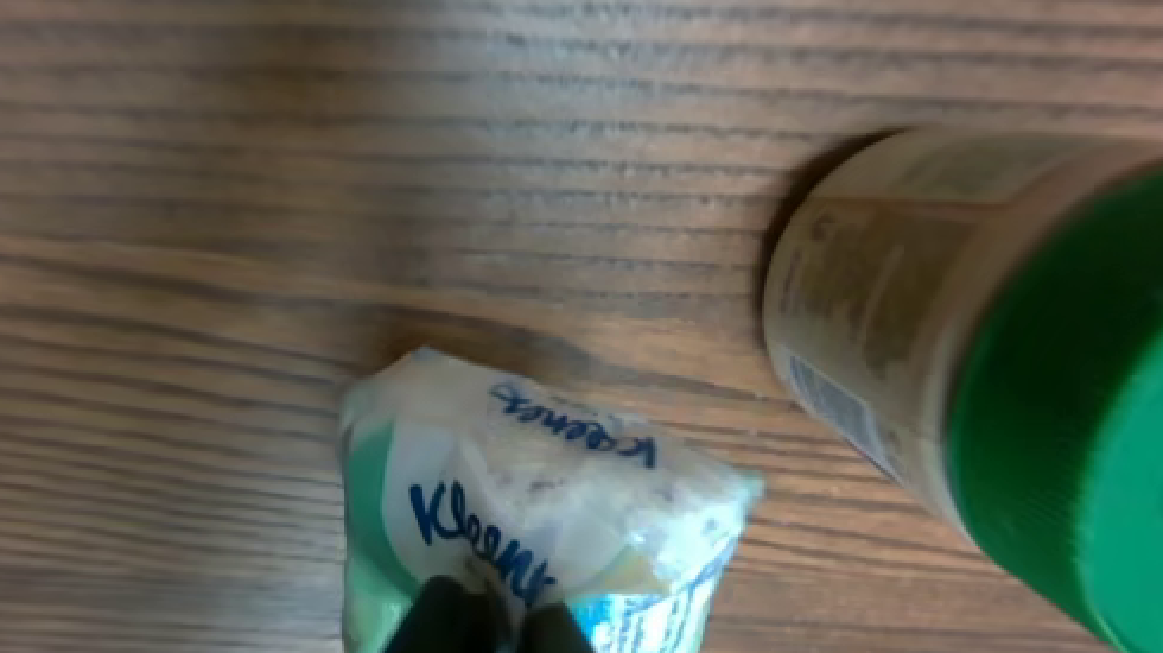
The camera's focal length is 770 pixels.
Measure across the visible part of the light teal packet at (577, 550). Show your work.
True size ≈ 4.9 cm
Opposite edges: (348, 523), (723, 568)
Apparent size = √((723 - 348)² + (568 - 523)²) = 378 px
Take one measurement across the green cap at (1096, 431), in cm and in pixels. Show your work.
True size ≈ 5.4 cm
Opposite edges: (1096, 198), (1096, 632)
Apparent size = 632 - 198 = 434 px
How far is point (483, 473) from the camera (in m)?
0.09
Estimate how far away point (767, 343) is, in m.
0.16
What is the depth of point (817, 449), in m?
0.18
